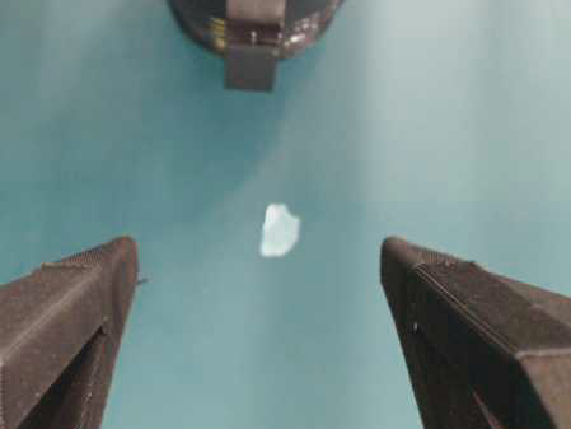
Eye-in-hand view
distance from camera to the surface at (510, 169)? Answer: Maybe 0.294 m.
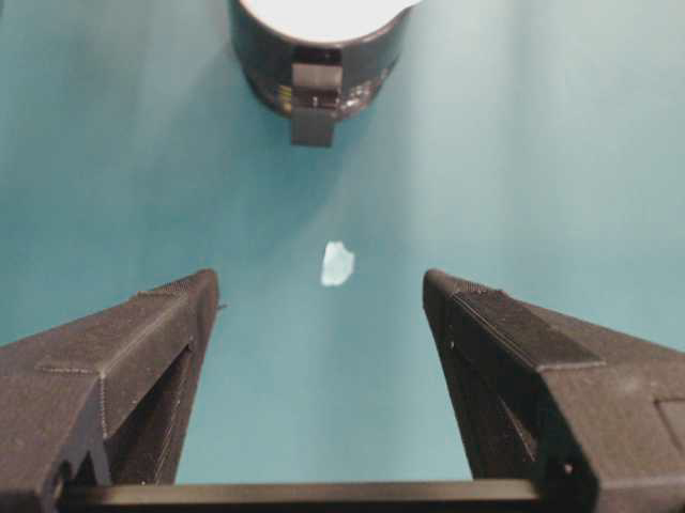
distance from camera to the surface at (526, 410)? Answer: Maybe 0.109 m.
